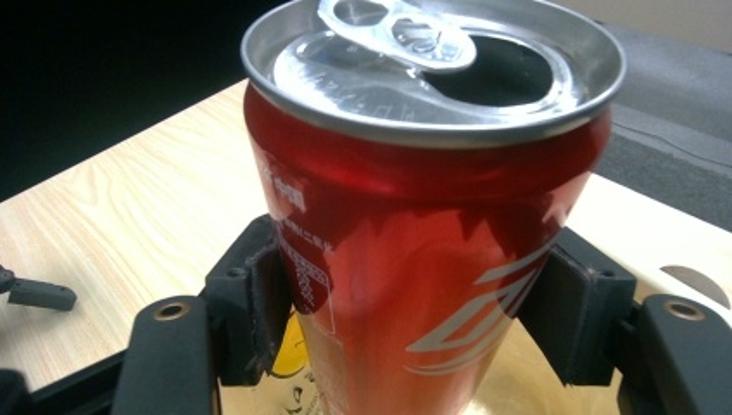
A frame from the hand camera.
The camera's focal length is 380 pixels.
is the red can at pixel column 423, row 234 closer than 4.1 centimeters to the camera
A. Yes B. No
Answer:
B
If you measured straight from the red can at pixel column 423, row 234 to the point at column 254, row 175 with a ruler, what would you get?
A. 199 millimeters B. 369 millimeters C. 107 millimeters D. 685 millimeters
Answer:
B
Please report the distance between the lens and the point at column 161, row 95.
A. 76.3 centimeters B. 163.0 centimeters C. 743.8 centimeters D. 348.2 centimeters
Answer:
A
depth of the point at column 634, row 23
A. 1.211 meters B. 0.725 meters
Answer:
A
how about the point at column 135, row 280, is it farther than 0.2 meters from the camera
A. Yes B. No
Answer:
A
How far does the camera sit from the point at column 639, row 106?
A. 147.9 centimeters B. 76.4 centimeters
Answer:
A
